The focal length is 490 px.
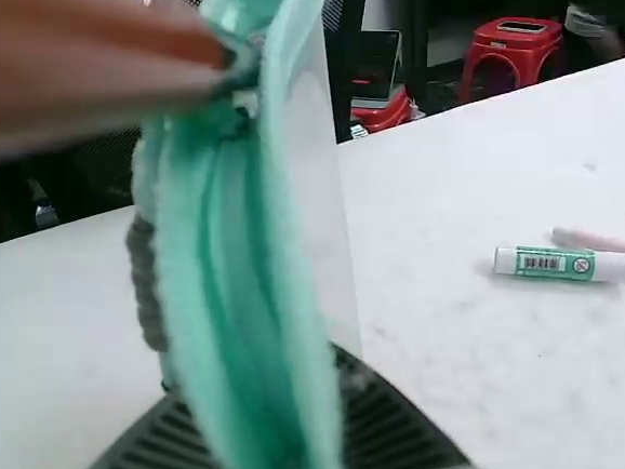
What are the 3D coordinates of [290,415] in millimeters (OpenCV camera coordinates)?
(-6, 47, 128)

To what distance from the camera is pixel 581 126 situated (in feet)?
1.52

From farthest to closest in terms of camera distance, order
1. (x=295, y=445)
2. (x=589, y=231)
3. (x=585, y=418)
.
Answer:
(x=589, y=231) > (x=585, y=418) > (x=295, y=445)

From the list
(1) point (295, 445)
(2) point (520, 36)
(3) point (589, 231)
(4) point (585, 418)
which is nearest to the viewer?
(1) point (295, 445)

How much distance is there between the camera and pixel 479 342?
29.0 cm

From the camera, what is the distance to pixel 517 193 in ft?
1.31

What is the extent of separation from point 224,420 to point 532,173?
0.38 meters

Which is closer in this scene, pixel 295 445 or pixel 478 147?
pixel 295 445

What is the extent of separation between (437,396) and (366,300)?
0.275 ft

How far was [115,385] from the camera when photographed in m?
0.30

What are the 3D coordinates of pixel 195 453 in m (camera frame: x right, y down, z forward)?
(-0.028, 0.053, 0.118)

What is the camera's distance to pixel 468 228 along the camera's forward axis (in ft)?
1.23

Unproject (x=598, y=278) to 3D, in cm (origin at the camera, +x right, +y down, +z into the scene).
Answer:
(18.1, 2.8, 31.2)

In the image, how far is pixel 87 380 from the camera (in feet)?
1.02

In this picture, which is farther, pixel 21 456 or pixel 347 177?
pixel 347 177

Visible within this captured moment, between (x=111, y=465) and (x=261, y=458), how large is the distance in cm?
3.5

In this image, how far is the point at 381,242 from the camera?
0.38m

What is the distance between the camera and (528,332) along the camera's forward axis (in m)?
0.29

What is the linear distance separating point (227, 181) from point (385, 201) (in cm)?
30.3

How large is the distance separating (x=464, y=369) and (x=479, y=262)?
0.09 metres

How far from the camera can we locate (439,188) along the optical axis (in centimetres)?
42.4

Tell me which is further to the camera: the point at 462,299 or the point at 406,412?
the point at 462,299

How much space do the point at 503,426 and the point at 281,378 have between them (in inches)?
6.59
